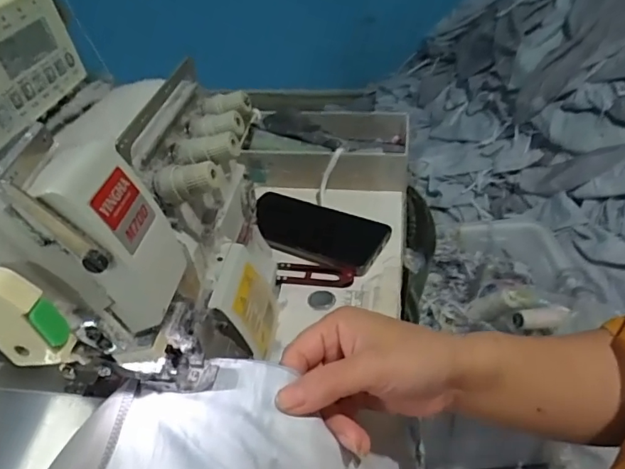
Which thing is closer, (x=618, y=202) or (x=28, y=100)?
(x=28, y=100)

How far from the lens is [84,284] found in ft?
0.792

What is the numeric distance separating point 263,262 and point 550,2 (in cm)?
219.0

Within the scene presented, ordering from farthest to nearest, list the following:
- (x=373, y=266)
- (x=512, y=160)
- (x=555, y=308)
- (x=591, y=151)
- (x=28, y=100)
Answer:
(x=512, y=160)
(x=591, y=151)
(x=555, y=308)
(x=373, y=266)
(x=28, y=100)

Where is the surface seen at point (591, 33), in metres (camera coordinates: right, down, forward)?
(1.018, -0.735, 1.920)

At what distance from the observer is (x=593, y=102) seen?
1.847 metres

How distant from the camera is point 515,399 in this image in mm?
344

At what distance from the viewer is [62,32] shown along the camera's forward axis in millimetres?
369

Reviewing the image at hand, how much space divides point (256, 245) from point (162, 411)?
9.19 inches

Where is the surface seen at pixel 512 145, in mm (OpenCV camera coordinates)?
(791, -352, 2060)

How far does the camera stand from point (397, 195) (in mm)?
642

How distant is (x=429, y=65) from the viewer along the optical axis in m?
2.776

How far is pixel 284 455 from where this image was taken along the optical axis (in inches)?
10.70

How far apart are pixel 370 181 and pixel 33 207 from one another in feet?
1.564

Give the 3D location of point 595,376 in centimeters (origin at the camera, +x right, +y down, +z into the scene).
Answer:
(20.7, 10.4, 37.5)

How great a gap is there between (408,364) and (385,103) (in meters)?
2.588

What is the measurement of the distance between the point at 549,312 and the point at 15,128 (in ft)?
3.372

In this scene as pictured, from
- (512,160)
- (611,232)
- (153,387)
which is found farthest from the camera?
(512,160)

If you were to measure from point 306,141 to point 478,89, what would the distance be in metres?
1.829

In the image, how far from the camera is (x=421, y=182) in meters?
2.072

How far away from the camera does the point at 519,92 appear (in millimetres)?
2041

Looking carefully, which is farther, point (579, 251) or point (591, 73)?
point (591, 73)
